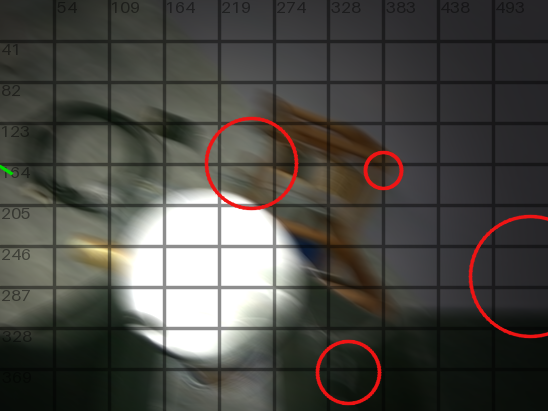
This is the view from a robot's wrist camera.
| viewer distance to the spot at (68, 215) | 50.7 cm |
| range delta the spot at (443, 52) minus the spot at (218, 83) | -23.8 cm |
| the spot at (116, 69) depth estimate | 60.6 cm |
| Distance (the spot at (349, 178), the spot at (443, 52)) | 16.3 cm |
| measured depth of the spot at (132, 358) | 8.2 cm |
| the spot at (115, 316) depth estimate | 7.7 cm |
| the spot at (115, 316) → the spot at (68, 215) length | 49.3 cm |
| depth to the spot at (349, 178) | 47.7 cm |
